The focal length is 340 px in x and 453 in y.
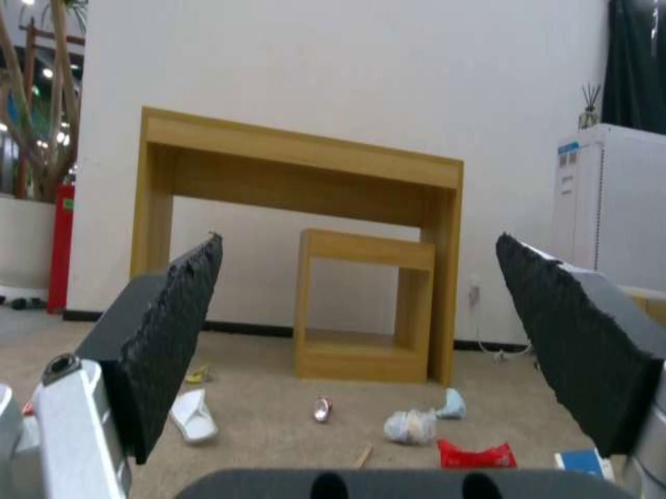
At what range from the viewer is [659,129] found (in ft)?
7.752

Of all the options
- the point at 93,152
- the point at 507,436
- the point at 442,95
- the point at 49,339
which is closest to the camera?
the point at 507,436

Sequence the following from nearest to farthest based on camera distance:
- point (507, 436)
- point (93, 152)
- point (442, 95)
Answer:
point (507, 436)
point (93, 152)
point (442, 95)

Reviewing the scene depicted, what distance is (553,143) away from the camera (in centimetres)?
228.4

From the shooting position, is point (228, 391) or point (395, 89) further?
point (395, 89)

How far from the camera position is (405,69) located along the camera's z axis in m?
2.102

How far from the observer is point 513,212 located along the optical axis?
7.329ft

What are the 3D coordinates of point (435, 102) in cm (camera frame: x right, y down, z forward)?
(66.5, -72.0, 213.8)

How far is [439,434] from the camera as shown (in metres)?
1.065

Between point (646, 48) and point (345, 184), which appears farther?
point (646, 48)

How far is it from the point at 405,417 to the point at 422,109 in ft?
5.200

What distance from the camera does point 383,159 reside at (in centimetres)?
143.7

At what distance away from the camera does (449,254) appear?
4.876 feet

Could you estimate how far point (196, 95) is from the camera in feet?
6.258

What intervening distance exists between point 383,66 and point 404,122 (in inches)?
11.49

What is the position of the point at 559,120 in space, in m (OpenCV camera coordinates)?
(1.588, -0.682, 2.294)

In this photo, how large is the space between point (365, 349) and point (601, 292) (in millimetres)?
1473

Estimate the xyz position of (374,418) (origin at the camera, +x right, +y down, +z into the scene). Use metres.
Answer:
(0.140, 0.421, 1.113)

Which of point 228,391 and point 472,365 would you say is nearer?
point 228,391

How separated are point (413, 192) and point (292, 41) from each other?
0.998m

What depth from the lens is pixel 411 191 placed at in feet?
5.896

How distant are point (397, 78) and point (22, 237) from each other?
2.311 metres

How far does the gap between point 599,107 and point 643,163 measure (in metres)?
0.869
